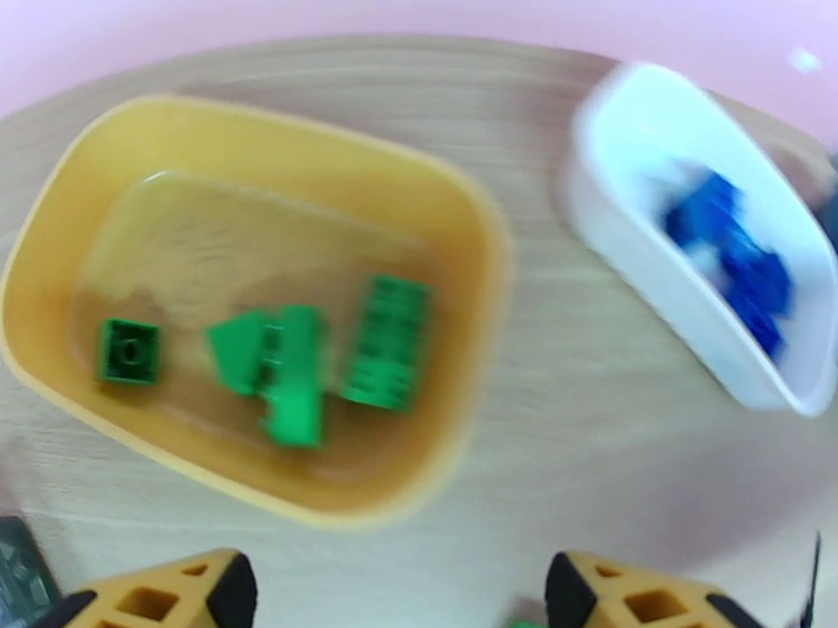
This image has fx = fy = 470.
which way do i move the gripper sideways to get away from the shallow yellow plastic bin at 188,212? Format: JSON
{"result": "right"}
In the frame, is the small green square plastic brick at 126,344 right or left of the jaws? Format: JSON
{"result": "left"}
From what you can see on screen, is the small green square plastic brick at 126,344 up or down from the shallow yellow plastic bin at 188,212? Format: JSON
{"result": "down"}
